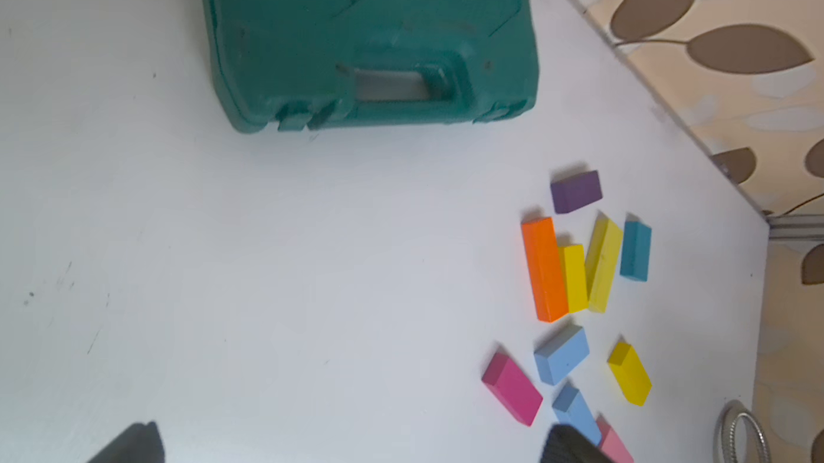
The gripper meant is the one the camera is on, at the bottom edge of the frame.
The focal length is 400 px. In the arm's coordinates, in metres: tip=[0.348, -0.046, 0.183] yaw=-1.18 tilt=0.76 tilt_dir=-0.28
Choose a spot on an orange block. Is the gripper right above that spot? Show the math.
Orange block: at (544, 265)
Where the gripper would land: (211, 335)
Gap right in the image ≈ 0.288 m
Gap up in the image ≈ 0.038 m
Image right, in the arm's axes = (cos(yaw), sin(yaw)) = (cos(-1.18), sin(-1.18)) = (0.381, -0.925)
Image up, in the arm's axes = (-sin(yaw), cos(yaw)) = (0.925, 0.381)
Move = gap right × image right + gap up × image up = 0.288 × (0.381, -0.925) + 0.038 × (0.925, 0.381) = (0.145, -0.252) m
Target = tip + move = (0.348, -0.046) + (0.145, -0.252) = (0.493, -0.298) m
Length of the move = √(0.145² + (-0.252)²) = 0.291 m
Lined up (within 0.02 m)? 0.291 ≥ 0.02, so no
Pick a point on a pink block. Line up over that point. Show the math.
Pink block: at (505, 378)
Where the gripper would land: (211, 335)
Gap right in the image ≈ 0.236 m
Gap up in the image ≈ -0.051 m
Image right, in the arm's axes = (cos(yaw), sin(yaw)) = (cos(-1.18), sin(-1.18)) = (0.381, -0.925)
Image up, in the arm's axes = (-sin(yaw), cos(yaw)) = (0.925, 0.381)
Move = gap right × image right + gap up × image up = 0.236 × (0.381, -0.925) + (-0.051) × (0.925, 0.381) = (0.043, -0.238) m
Target = tip + move = (0.348, -0.046) + (0.043, -0.238) = (0.391, -0.284) m
Length of the move = √(0.043² + (-0.238)²) = 0.242 m
Already lined up (within 0.02 m)? 0.242 ≥ 0.02, so no
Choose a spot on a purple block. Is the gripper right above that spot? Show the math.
Purple block: at (575, 191)
Where the gripper would land: (211, 335)
Gap right in the image ≈ 0.337 m
Gap up in the image ≈ 0.107 m
Image right, in the arm's axes = (cos(yaw), sin(yaw)) = (cos(-1.18), sin(-1.18)) = (0.381, -0.925)
Image up, in the arm's axes = (-sin(yaw), cos(yaw)) = (0.925, 0.381)
Move = gap right × image right + gap up × image up = 0.337 × (0.381, -0.925) + 0.107 × (0.925, 0.381) = (0.227, -0.271) m
Target = tip + move = (0.348, -0.046) + (0.227, -0.271) = (0.575, -0.317) m
Length of the move = √(0.227² + (-0.271)²) = 0.354 m
Lined up (within 0.02 m)? 0.354 ≥ 0.02, so no
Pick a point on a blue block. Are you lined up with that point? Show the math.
Blue block: at (564, 351)
Where the gripper would land: (211, 335)
Gap right in the image ≈ 0.315 m
Gap up in the image ≈ -0.038 m
Image right, in the arm's axes = (cos(yaw), sin(yaw)) = (cos(-1.18), sin(-1.18)) = (0.381, -0.925)
Image up, in the arm's axes = (-sin(yaw), cos(yaw)) = (0.925, 0.381)
Move = gap right × image right + gap up × image up = 0.315 × (0.381, -0.925) + (-0.038) × (0.925, 0.381) = (0.085, -0.306) m
Target = tip + move = (0.348, -0.046) + (0.085, -0.306) = (0.433, -0.352) m
Length of the move = √(0.085² + (-0.306)²) = 0.318 m
Lined up (within 0.02 m)? 0.318 ≥ 0.02, so no
